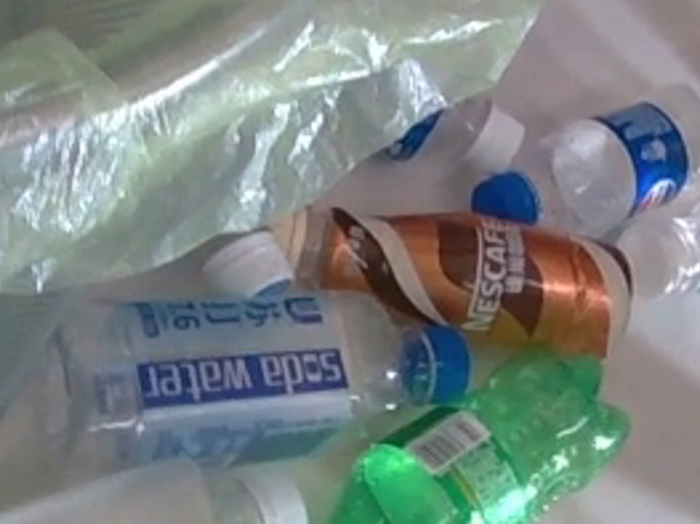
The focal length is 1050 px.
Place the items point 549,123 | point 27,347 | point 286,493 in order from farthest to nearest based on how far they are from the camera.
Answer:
point 549,123
point 286,493
point 27,347

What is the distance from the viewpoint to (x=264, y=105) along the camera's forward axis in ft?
0.473

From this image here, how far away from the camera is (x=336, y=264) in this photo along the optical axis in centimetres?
43.7

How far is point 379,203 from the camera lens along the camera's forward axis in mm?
499

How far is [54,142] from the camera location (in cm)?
12.2

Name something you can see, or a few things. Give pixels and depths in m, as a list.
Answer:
- green bottle [456,482]: 0.381 m

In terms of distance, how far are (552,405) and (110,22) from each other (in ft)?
0.730

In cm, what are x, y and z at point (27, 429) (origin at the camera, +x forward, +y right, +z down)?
(38.6, -11.3, 6.0)

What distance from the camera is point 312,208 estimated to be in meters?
0.483

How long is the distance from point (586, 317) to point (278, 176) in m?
0.283

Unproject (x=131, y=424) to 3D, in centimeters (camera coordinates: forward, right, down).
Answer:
(35.3, -7.1, 5.4)

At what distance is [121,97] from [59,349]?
253 millimetres

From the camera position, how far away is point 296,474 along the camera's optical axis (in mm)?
397

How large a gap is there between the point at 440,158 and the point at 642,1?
24.4 cm

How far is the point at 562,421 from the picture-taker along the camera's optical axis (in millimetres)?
414

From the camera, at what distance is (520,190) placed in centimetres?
48.5

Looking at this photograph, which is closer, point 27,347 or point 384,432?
point 27,347

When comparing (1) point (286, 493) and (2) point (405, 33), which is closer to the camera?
(2) point (405, 33)
